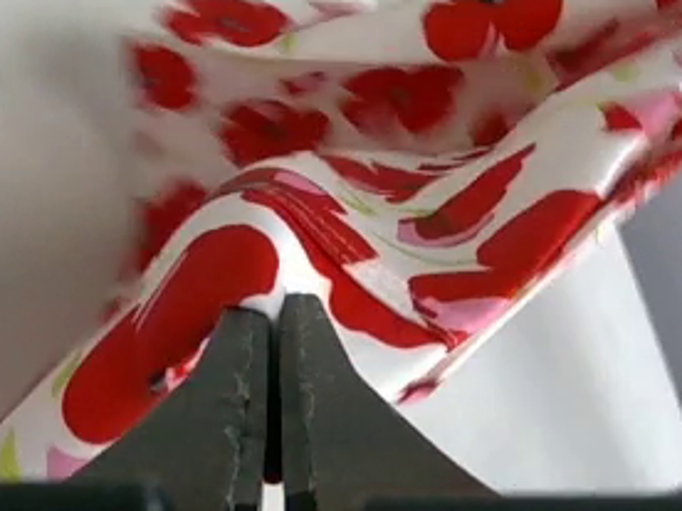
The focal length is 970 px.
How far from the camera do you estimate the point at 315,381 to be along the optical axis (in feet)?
0.340

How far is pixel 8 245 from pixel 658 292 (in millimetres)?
631

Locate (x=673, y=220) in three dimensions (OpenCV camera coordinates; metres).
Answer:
(0.295, -0.033, 0.878)

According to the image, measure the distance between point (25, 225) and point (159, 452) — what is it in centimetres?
41.1

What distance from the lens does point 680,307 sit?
885 mm

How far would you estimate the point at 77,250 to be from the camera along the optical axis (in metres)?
0.485

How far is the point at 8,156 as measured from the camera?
1.549ft

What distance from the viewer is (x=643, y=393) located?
790mm

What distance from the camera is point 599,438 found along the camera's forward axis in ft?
2.413

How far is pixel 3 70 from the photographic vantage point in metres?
0.484

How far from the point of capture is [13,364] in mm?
446

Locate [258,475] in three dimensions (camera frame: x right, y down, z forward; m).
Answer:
(-0.007, 0.019, 0.083)

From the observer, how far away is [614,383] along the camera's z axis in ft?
2.517

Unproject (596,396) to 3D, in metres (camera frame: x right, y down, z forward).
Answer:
(0.191, 0.105, 0.748)
